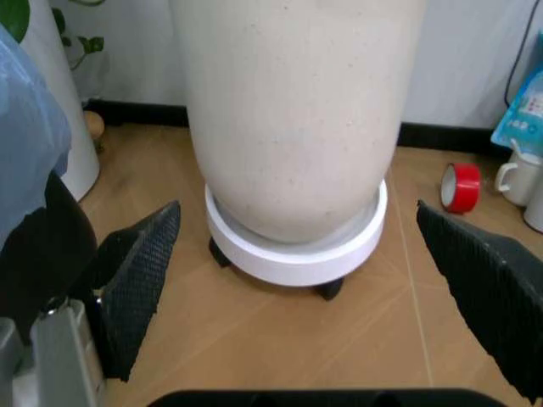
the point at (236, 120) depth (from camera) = 37.0 centimetres
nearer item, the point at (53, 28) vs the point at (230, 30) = the point at (230, 30)
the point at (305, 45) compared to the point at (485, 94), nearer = the point at (305, 45)
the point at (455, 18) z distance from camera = 72.2 centimetres
